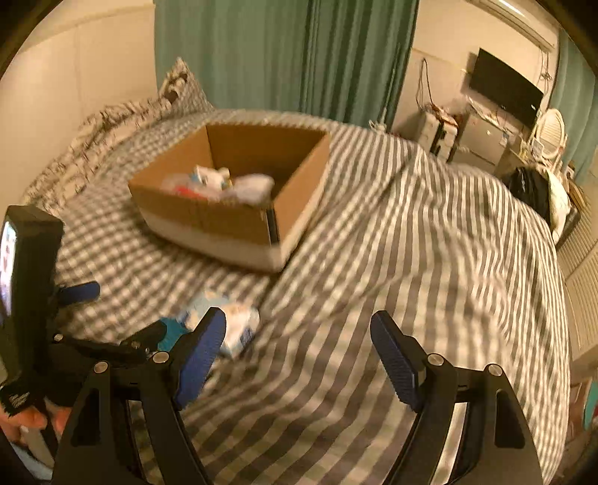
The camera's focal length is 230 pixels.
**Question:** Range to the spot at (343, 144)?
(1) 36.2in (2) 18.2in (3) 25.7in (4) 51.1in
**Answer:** 2

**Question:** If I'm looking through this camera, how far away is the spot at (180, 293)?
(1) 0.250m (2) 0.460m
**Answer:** 1

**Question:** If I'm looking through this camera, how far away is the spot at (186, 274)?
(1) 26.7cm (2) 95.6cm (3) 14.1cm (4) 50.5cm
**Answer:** 1

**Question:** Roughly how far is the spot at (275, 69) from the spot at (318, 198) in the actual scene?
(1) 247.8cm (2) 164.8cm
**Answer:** 2

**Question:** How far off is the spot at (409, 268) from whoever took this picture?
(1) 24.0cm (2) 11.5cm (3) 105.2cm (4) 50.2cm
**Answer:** 1

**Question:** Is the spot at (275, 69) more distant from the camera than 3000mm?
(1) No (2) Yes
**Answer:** 1

